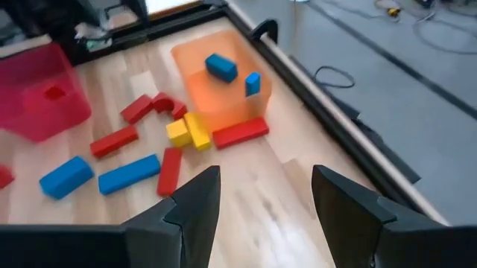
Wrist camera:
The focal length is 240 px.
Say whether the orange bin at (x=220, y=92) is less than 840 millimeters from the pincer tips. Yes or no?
Yes.
